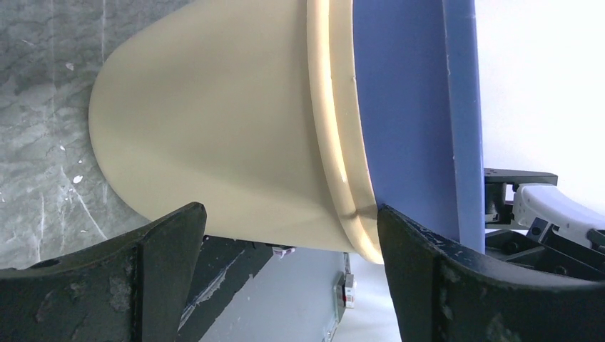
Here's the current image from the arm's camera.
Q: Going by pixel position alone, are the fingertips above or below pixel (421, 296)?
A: above
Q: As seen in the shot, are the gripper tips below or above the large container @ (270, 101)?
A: below
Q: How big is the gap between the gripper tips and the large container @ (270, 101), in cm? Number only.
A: 5.3
